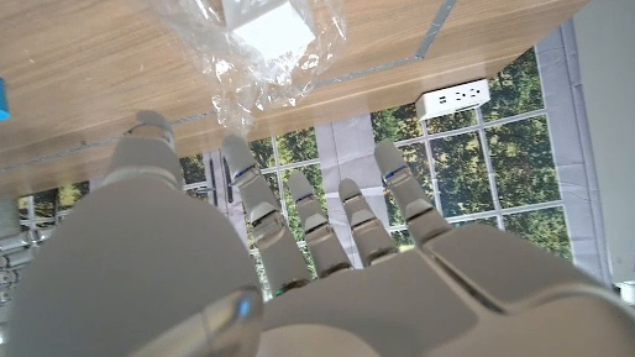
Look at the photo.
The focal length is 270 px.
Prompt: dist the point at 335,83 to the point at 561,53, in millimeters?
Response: I get 555 mm.

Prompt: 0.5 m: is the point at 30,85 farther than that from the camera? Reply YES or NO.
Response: NO

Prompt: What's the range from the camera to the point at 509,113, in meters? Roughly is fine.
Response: Estimated at 0.70 m.

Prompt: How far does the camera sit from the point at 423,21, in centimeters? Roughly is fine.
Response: I'd say 36 cm.

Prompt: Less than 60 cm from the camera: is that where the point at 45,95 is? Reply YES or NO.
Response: YES

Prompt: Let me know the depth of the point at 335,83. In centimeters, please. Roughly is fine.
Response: 50 cm or so.

